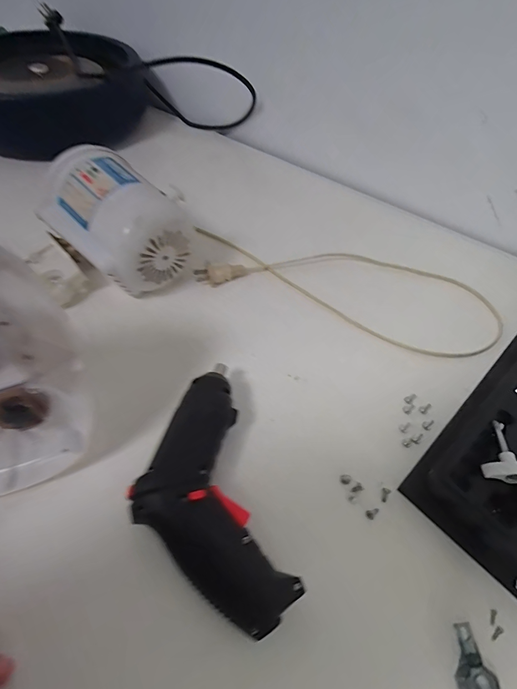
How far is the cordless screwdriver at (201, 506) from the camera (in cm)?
25.4
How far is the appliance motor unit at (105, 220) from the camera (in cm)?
36.9
